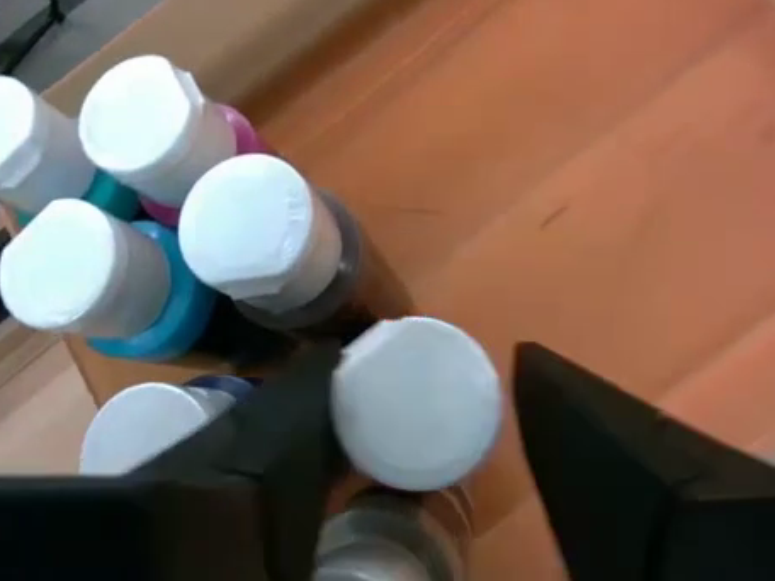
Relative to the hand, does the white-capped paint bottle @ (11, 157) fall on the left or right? Left
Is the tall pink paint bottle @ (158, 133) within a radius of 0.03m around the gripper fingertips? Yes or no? No
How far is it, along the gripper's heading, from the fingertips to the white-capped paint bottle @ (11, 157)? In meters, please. About 0.022m
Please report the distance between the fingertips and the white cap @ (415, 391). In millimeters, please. About 22mm
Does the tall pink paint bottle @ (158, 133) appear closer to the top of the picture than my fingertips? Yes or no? Yes
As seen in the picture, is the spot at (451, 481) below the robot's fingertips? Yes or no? Yes
